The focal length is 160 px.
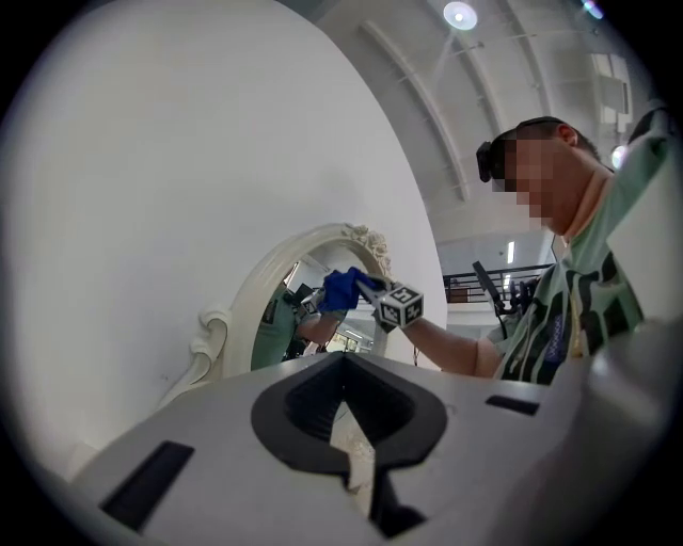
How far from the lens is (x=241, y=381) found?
6.4 centimetres

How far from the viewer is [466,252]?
16.641ft

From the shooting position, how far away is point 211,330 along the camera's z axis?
0.716 feet

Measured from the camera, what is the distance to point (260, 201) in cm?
32.8

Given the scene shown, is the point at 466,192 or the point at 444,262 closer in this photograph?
the point at 466,192

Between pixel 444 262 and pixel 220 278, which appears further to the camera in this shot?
pixel 444 262

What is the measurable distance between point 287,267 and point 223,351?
0.196 m

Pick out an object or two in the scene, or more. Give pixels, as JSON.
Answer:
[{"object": "plain white wall", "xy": [159, 161]}]

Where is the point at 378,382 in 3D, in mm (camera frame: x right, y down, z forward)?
(19, 58, 75)

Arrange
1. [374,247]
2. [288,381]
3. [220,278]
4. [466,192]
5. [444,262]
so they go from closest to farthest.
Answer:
[288,381] → [220,278] → [374,247] → [466,192] → [444,262]

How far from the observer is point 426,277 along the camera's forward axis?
3.758 ft

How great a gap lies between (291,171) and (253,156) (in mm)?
111

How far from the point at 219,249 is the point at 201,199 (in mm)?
106

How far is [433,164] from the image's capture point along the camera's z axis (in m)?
4.116

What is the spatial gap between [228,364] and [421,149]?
19.546ft

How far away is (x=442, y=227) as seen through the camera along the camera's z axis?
17.639 ft

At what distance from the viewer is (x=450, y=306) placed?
11.854ft

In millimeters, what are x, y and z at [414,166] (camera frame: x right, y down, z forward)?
(2336, -3429, 4371)
